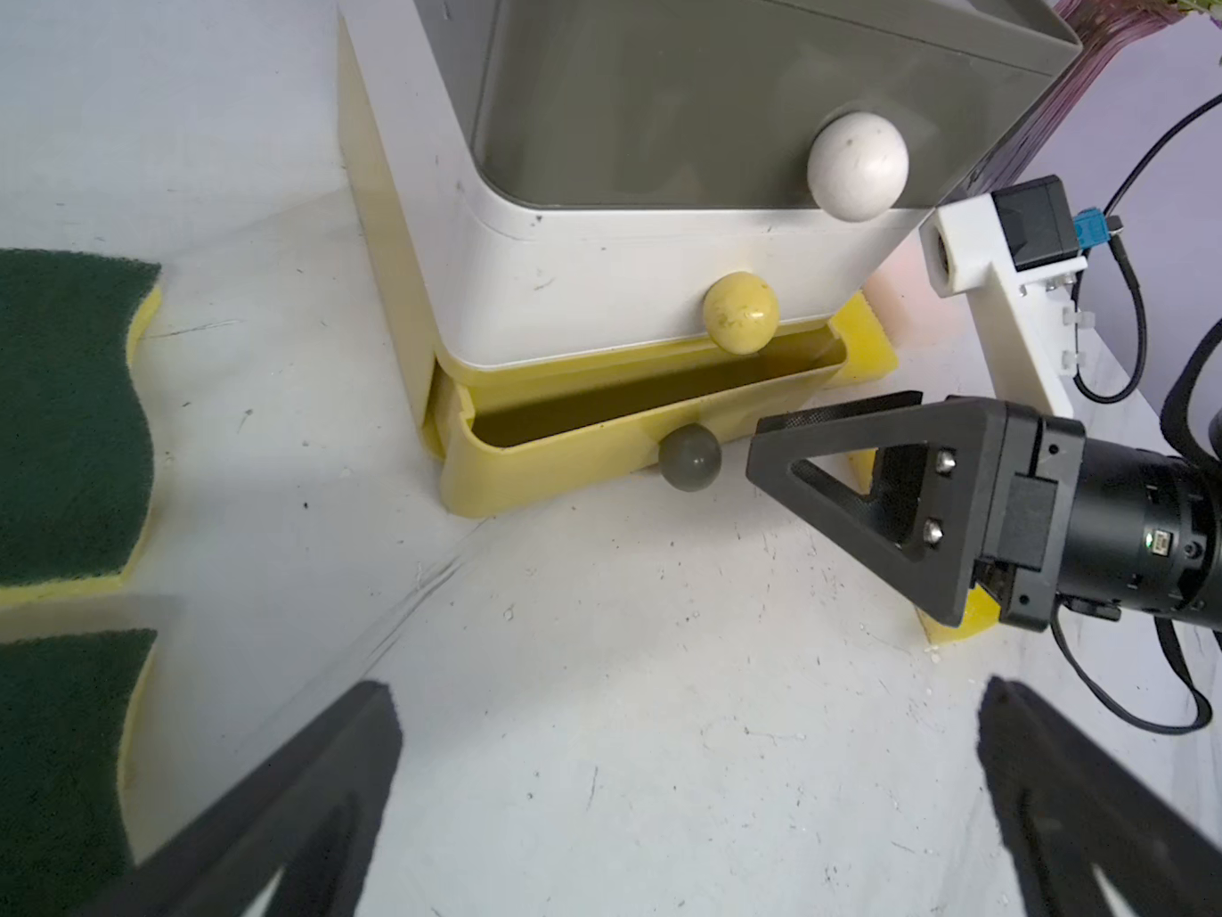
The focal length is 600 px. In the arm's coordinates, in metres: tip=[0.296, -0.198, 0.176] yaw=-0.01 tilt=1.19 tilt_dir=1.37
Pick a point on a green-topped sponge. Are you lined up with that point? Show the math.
Green-topped sponge: at (0, 418)
Where the gripper would land if it went straight down: (500, 809)
Gap right in the image ≈ -0.173 m
Gap up in the image ≈ 0.085 m
Image right, in the arm's axes = (cos(yaw), sin(yaw)) = (cos(-0.01), sin(-0.01)) = (1.000, -0.010)
Image up, in the arm's axes = (-sin(yaw), cos(yaw)) = (0.010, 1.000)
Move = gap right × image right + gap up × image up = -0.173 × (1.000, -0.010) + 0.085 × (0.010, 1.000) = (-0.172, 0.087) m
New position = tip + move = (0.296, -0.198) + (-0.172, 0.087) = (0.124, -0.111) m
Length of the move = √((-0.172)² + 0.087²) = 0.193 m
Lined up (within 0.02 m)? 0.193 ≥ 0.02, so no
